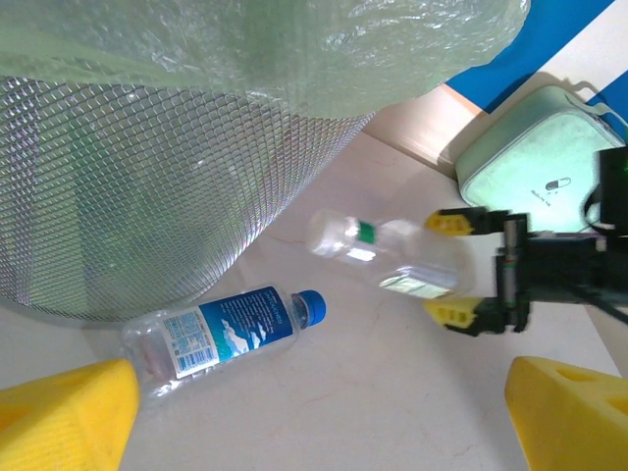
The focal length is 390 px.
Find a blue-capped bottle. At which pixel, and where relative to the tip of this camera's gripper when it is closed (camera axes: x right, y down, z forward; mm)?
[221, 328], offset (-63, 27, 161)

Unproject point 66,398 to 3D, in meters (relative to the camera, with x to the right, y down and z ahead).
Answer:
(-0.046, 0.031, 0.071)

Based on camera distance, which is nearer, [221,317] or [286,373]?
[221,317]

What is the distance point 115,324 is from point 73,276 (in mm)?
62

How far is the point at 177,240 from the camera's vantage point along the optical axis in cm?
19.7

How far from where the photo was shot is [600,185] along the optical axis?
292 millimetres

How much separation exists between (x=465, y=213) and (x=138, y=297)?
0.283 m

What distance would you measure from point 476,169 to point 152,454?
63.5 centimetres

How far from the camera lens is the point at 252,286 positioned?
356 mm

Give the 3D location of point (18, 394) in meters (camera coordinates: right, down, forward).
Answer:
(-0.057, 0.031, 0.074)

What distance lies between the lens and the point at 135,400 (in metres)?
0.096

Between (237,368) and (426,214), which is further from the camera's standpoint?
(426,214)

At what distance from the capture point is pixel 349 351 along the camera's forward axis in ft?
1.226

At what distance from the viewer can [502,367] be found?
494 mm

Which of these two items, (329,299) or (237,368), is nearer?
(237,368)

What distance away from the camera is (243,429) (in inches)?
11.02

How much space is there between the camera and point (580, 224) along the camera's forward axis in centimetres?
70.9

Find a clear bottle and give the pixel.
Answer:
(378,253)

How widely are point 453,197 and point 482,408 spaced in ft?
1.269
